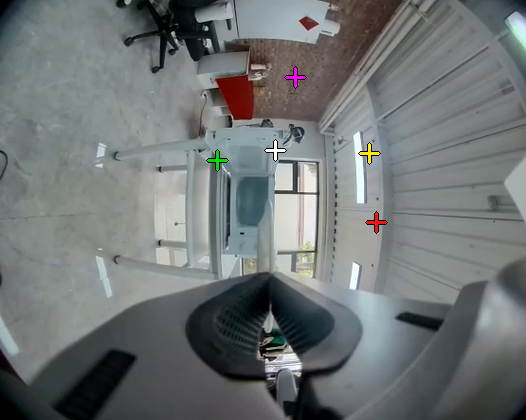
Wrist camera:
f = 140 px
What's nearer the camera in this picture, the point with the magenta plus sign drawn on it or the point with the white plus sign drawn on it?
point with the white plus sign drawn on it
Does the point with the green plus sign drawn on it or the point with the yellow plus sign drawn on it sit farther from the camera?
point with the yellow plus sign drawn on it
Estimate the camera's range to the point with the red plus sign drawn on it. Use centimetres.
208
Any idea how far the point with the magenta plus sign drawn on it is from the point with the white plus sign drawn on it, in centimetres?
292
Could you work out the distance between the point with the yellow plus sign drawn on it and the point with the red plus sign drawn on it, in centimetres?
127
